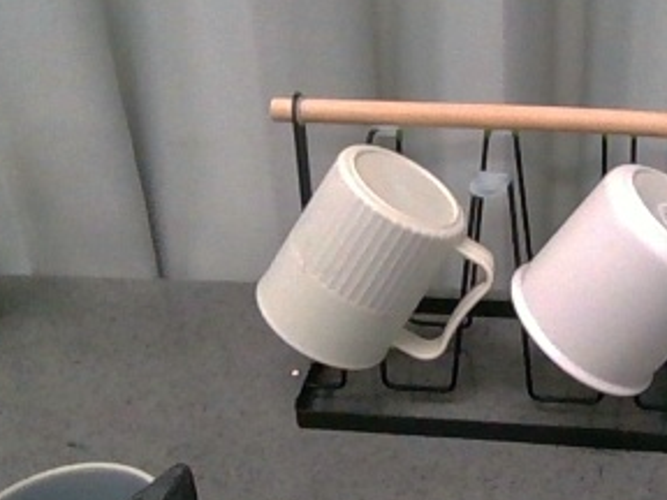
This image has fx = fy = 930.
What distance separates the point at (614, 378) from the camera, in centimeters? 45.3 cm
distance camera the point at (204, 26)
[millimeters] 623 mm
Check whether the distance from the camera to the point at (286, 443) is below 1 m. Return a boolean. True
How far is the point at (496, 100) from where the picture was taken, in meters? 0.614 m
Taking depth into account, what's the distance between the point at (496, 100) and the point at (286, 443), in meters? 0.262 m
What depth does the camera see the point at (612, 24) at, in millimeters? 607 mm
